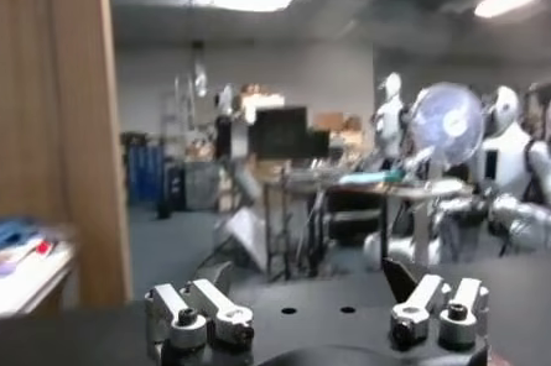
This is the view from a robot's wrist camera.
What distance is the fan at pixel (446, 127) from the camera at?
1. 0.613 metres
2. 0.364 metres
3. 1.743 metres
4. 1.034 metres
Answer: 3
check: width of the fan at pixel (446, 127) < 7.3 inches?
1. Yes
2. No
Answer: 2
